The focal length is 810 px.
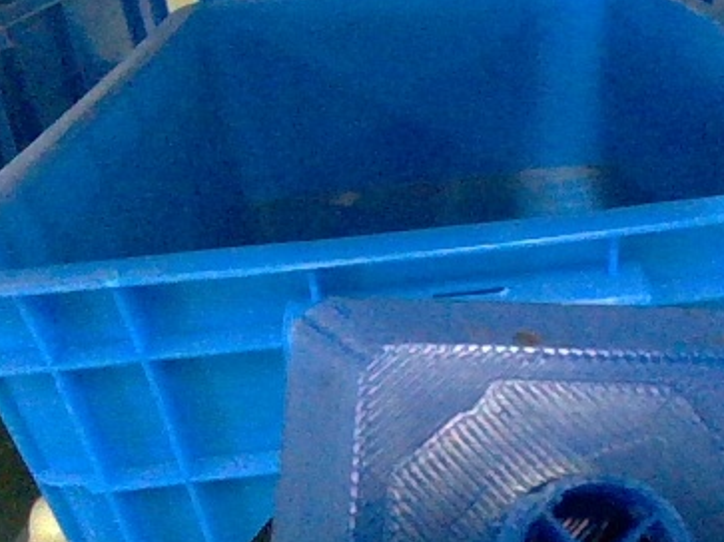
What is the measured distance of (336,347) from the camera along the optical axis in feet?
0.21

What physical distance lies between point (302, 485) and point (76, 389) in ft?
0.63

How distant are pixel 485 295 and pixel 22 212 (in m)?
0.17

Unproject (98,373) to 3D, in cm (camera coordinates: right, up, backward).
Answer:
(-7.5, -3.0, -23.8)

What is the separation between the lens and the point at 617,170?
582 millimetres

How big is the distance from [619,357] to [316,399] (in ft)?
0.08

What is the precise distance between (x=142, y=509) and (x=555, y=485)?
0.23 meters

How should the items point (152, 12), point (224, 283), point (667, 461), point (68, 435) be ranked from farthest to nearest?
point (152, 12), point (68, 435), point (224, 283), point (667, 461)

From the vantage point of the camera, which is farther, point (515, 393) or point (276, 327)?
point (276, 327)

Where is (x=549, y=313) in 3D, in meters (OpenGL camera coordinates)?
(0.016, -0.004, -0.066)

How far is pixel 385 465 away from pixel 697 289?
0.18 meters

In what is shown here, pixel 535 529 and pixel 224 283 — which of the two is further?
pixel 224 283

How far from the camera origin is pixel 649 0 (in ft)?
1.59

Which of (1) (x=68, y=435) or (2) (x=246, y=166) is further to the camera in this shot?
(2) (x=246, y=166)

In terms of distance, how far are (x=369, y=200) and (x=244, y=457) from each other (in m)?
0.41

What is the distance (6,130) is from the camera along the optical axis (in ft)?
2.02

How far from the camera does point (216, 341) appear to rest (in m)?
0.23

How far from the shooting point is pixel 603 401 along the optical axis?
61mm

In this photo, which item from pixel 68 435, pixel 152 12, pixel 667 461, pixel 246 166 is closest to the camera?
pixel 667 461

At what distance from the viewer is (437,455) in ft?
0.20

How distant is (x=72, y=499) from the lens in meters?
0.27

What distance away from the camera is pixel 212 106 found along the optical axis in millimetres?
588

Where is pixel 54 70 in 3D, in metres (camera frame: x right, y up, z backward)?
(-0.259, 0.170, -0.727)
